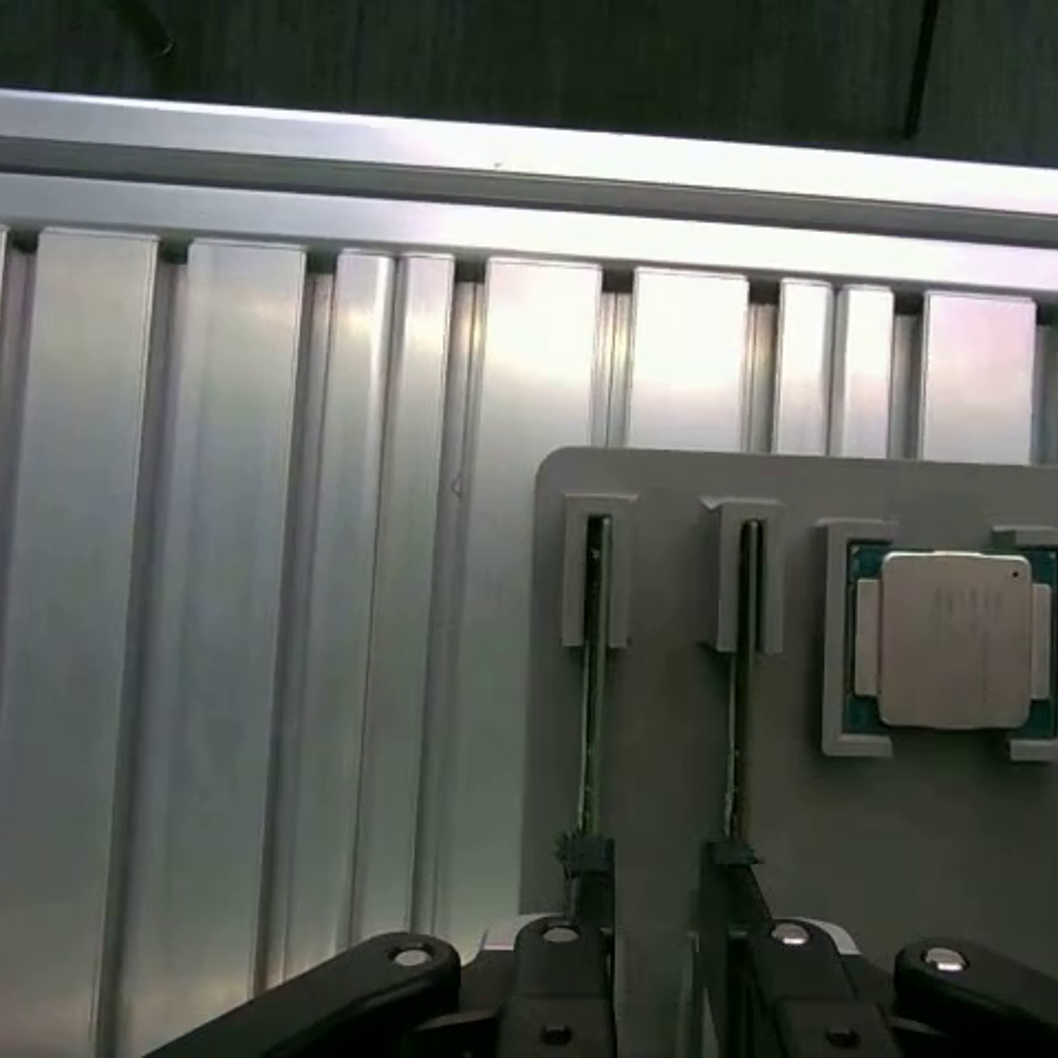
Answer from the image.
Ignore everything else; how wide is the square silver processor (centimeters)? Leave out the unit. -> 3.8
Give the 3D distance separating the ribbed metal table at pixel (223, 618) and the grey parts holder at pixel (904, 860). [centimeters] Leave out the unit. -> 18.9
